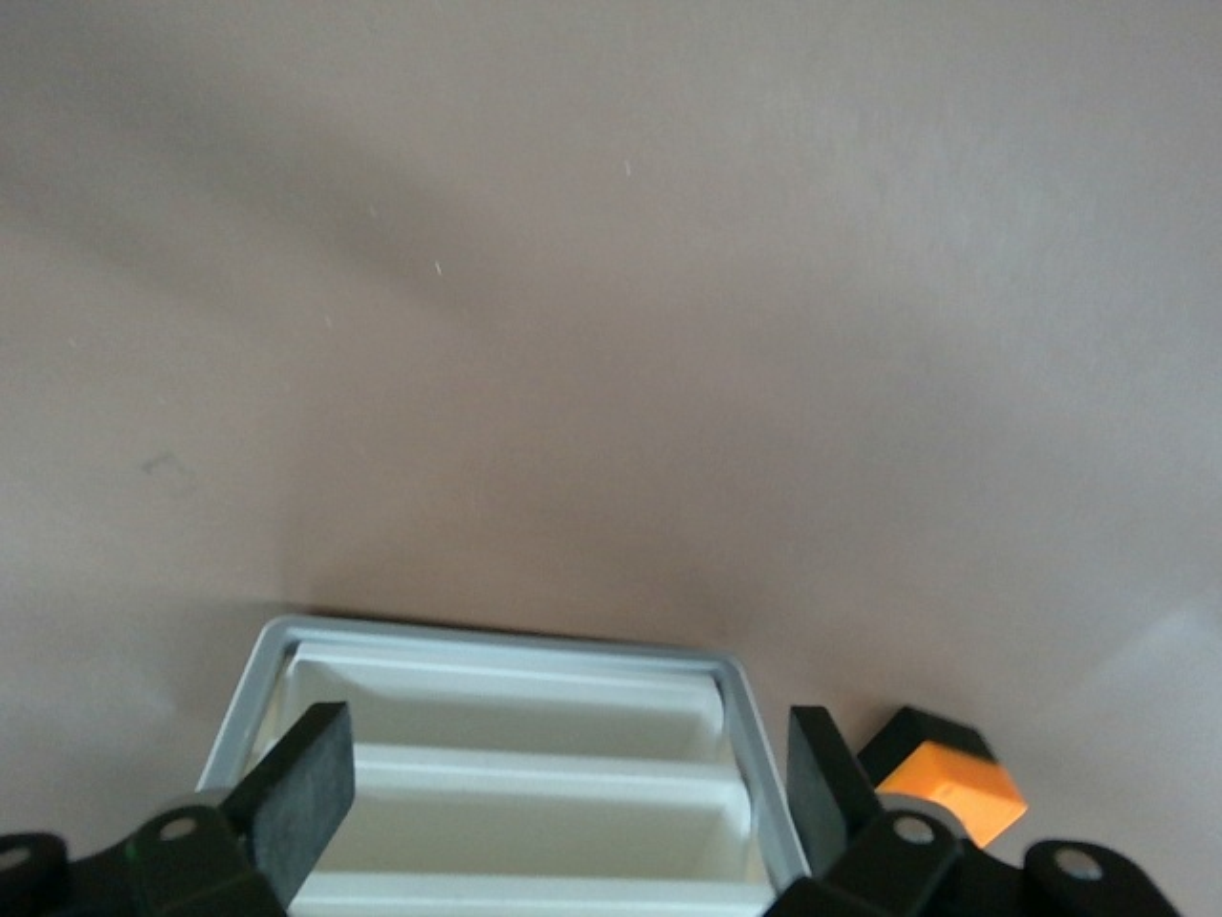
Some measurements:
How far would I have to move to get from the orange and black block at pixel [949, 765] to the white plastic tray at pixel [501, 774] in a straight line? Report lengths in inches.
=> ~11.6 in
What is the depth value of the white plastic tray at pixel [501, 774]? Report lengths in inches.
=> ~14.9 in
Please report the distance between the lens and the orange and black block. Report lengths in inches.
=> ~18.8 in
